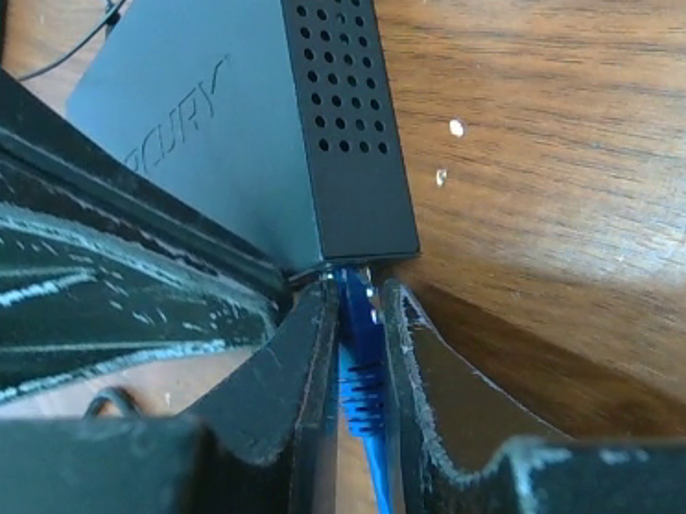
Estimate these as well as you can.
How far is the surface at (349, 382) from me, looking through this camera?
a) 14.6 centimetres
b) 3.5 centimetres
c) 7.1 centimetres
a) 14.6 centimetres
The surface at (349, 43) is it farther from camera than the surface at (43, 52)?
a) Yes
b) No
b) No
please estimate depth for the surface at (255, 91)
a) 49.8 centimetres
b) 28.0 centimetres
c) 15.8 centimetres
c) 15.8 centimetres
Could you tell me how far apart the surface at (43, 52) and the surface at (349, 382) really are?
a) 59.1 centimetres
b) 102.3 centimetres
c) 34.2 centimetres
c) 34.2 centimetres
